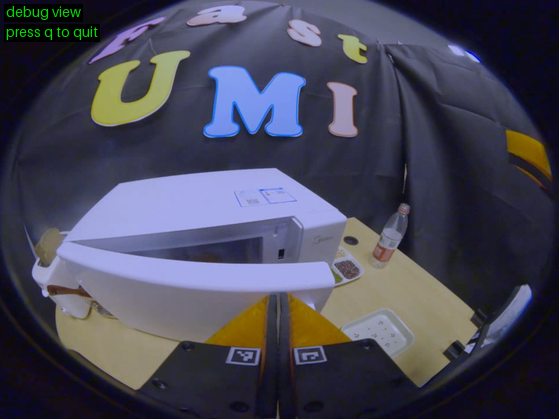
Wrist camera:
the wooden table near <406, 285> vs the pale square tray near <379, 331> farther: wooden table
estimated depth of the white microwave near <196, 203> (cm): 25.6
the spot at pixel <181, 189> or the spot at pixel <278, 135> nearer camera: spot at pixel <181, 189>
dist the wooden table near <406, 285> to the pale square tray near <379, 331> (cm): 20.2
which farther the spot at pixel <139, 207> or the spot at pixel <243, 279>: spot at pixel <139, 207>
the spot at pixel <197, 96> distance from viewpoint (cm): 45.0
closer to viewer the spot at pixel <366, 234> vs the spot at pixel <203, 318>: spot at pixel <203, 318>
